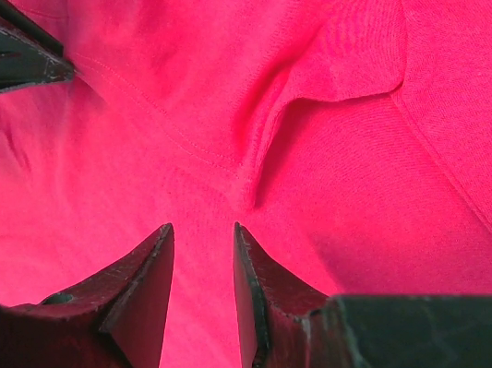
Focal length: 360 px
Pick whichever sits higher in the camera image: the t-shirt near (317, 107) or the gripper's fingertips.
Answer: The t-shirt near (317, 107).
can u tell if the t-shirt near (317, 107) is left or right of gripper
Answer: Right.
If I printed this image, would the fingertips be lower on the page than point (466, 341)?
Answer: No.
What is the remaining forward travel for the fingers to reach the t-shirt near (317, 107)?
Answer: Roughly 0.058 m.
